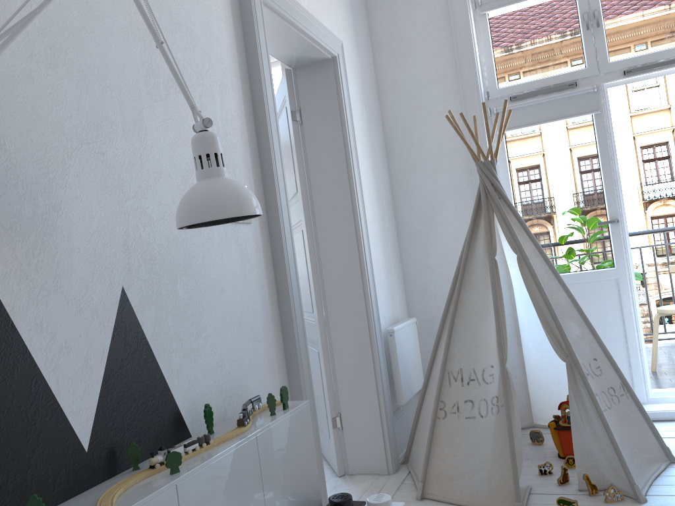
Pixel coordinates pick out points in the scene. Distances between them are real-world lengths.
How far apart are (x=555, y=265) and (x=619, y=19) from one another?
4.64ft

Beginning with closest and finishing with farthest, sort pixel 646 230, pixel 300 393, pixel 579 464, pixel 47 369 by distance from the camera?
pixel 47 369
pixel 300 393
pixel 579 464
pixel 646 230

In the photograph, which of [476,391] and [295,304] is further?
[476,391]

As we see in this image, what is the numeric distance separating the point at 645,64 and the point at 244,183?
2.50 meters

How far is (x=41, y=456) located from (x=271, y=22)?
73.7 inches

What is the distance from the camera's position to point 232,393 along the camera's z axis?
174 centimetres

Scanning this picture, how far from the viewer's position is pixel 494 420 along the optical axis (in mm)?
2425

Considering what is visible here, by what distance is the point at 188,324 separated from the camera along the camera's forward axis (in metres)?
1.59

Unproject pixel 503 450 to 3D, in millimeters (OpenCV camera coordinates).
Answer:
(664, 769, 2333)

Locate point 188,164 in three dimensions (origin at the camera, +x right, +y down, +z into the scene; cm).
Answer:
(-43, -27, 169)

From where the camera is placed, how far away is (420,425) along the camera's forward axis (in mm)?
2916

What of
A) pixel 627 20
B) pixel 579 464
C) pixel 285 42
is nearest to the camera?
pixel 579 464

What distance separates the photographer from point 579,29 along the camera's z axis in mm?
3339

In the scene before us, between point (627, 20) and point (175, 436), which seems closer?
point (175, 436)

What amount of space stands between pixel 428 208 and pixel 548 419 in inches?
54.0

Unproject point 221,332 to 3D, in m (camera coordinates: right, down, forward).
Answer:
(-0.34, 0.22, 1.73)

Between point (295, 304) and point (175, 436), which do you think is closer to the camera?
point (175, 436)

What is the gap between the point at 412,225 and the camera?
359cm

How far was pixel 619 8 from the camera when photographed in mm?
3258

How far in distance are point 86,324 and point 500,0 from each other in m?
3.15

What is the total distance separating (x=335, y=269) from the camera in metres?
2.90

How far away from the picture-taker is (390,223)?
352 cm

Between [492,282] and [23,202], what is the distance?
1911 millimetres
